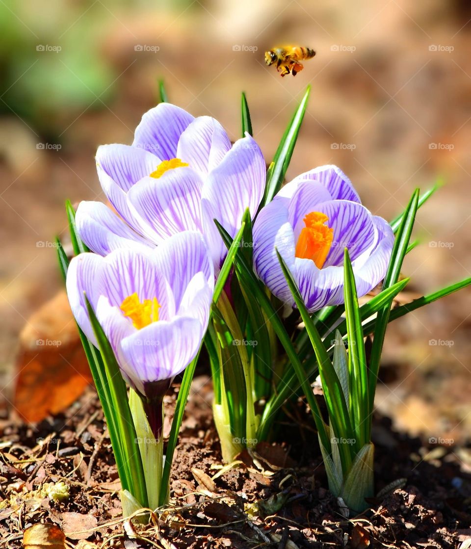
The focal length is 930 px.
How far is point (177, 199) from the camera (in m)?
0.259
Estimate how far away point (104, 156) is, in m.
0.270
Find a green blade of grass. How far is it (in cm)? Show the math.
Location: (191, 372)
Edge pixels: (160, 502), (246, 214)
Span in pixels = sqrt((246 - 160)^2 + (502 - 214)^2) = 301 px
True span ≈ 8.4 cm
Depth = focal length * true span / span in pixels = 930 * 8.4 / 301 = 26.0 cm
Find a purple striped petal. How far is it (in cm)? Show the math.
Location: (232, 193)
Edge pixels: (215, 263), (252, 139)
Span in pixels = sqrt((252 - 215)^2 + (263 - 139)^2) = 129 px
True span ≈ 3.6 cm
Depth = focal length * true span / span in pixels = 930 * 3.6 / 129 = 26.0 cm
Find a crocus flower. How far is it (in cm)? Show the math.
Location: (173, 184)
Edge pixels: (76, 217), (261, 154)
Span in pixels = sqrt((261 - 76)^2 + (217 - 154)^2) = 195 px
True span ≈ 5.5 cm
Depth = focal length * true span / span in pixels = 930 * 5.5 / 195 = 26.2 cm
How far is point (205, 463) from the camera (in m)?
0.306
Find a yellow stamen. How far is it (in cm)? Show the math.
Location: (315, 239)
Edge pixels: (318, 211), (318, 268)
Span in pixels = 268 - 211 = 57 px
True span ≈ 1.6 cm
Depth = focal length * true span / span in pixels = 930 * 1.6 / 57 = 26.1 cm
